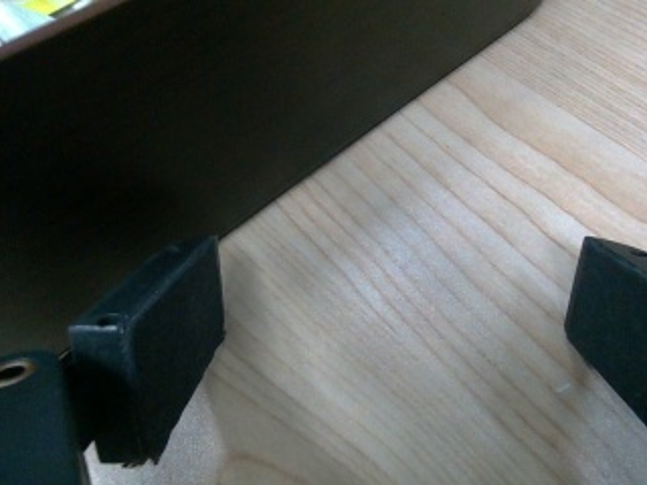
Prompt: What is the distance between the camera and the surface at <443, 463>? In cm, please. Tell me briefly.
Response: Approximately 8.6 centimeters.

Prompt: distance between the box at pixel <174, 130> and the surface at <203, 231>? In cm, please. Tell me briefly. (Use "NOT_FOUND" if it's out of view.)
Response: 3.1 centimeters or so.

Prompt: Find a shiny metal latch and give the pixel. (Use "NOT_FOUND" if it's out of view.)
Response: NOT_FOUND

